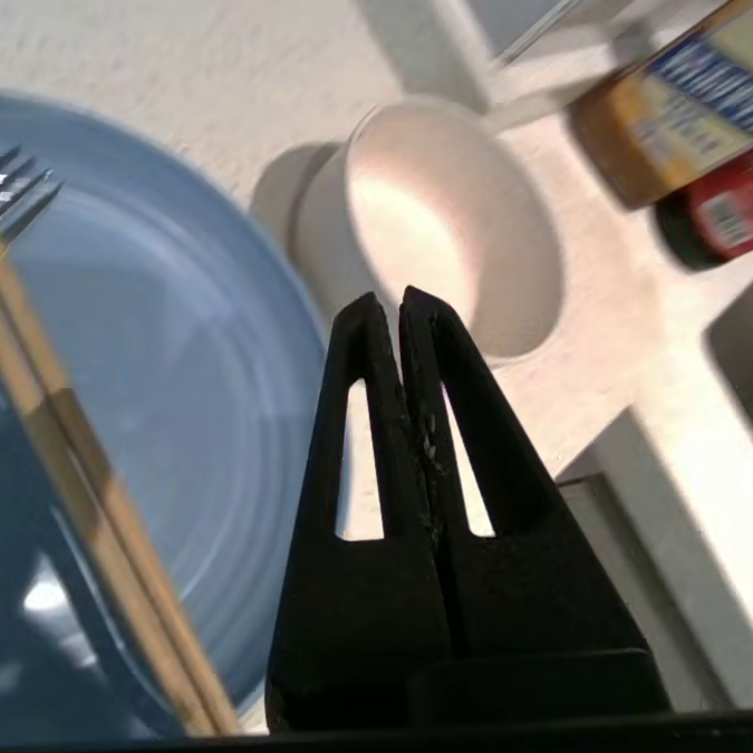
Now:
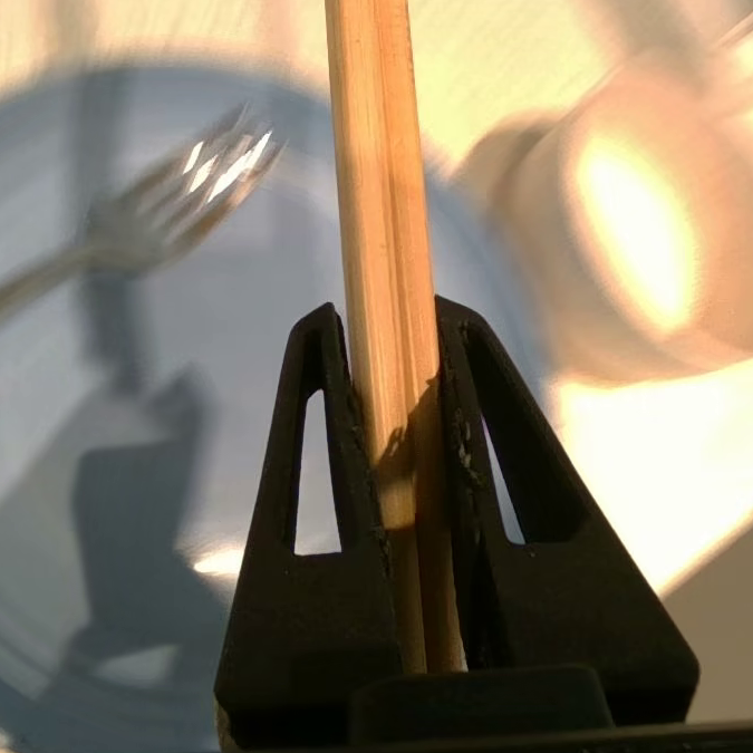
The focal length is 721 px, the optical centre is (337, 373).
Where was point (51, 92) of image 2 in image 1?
out of view
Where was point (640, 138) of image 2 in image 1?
[414, 159]
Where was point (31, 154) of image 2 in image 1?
out of view
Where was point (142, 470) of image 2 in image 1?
out of view
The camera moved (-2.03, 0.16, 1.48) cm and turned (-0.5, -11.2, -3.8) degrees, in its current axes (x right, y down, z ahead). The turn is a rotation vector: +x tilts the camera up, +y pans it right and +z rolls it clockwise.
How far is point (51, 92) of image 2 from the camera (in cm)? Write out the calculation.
Match in image 1: out of view, so can't triangulate
Estimated depth ≈ 19.9 cm
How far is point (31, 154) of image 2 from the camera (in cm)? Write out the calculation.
Match in image 1: out of view, so can't triangulate
Estimated depth ≈ 20.1 cm
